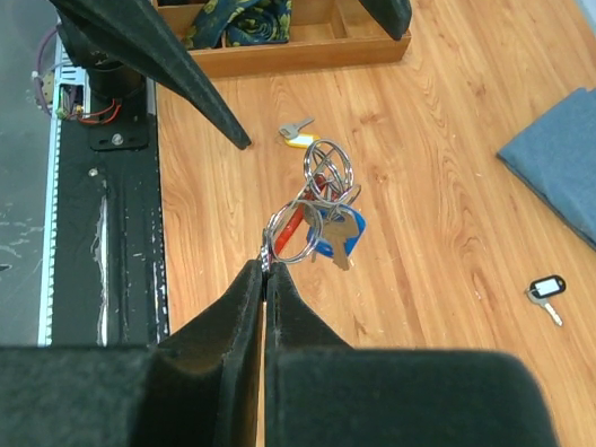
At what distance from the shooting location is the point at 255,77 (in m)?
0.608

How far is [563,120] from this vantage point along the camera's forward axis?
621 mm

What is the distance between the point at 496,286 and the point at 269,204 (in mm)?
288

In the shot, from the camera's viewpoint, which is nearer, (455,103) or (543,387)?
(543,387)

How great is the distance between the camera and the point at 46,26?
0.602 meters

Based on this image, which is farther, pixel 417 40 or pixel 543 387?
pixel 417 40

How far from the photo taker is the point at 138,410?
32mm

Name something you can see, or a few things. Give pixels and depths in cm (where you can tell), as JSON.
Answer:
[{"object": "blue key", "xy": [348, 230], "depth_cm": 17.1}, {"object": "keyring", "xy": [315, 215]}, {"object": "yellow key", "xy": [295, 134], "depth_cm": 57.4}]

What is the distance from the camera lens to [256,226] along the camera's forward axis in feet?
1.710

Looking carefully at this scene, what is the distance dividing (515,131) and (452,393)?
0.678 metres

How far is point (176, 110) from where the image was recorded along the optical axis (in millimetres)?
572

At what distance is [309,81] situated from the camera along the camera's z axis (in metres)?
0.617

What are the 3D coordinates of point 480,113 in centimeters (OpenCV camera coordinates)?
(26.1, -15.8, 63.1)

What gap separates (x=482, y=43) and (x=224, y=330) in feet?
2.428

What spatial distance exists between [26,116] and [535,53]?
748mm

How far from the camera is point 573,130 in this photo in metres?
0.616

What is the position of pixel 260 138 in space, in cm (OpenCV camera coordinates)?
(-5.0, -11.1, 57.0)

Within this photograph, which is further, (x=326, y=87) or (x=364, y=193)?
(x=326, y=87)
